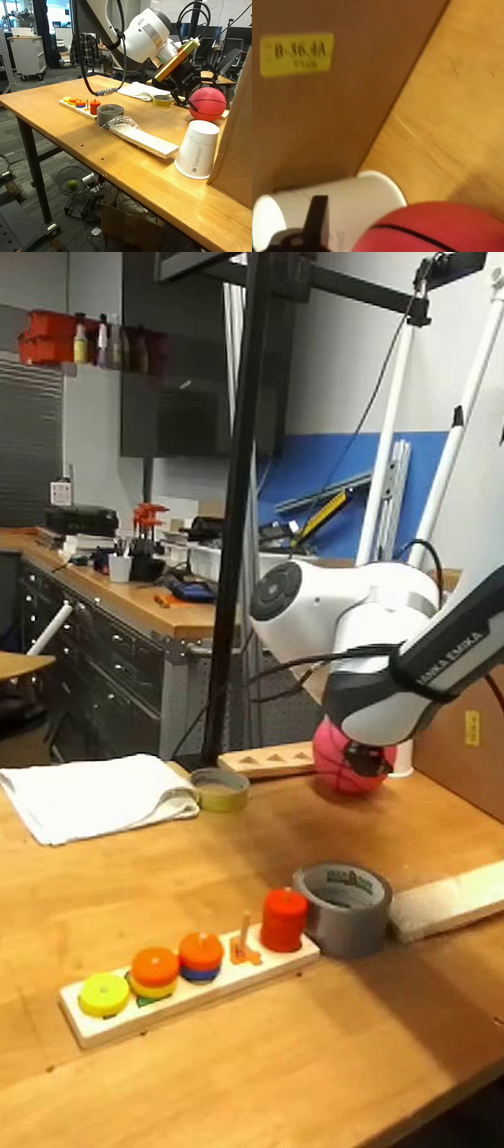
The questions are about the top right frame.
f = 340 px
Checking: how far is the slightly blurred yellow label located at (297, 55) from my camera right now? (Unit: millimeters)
210 mm
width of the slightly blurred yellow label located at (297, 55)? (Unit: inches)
1.0 in
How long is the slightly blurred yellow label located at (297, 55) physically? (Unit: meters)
0.048 m
